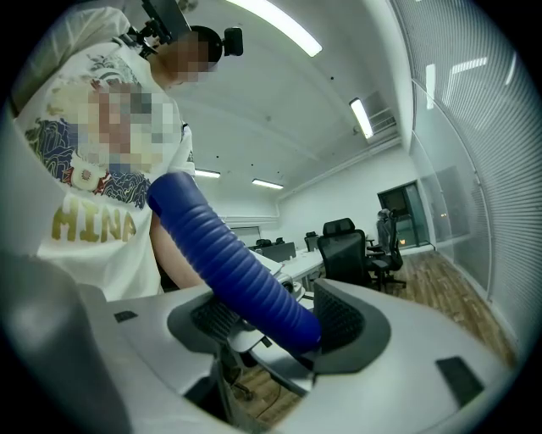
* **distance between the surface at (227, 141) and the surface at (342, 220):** 323 cm
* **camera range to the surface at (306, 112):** 243 cm
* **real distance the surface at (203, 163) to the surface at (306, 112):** 317 cm
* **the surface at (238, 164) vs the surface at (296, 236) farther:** The surface at (296, 236)
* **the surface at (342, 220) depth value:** 143 cm
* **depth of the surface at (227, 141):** 293 cm
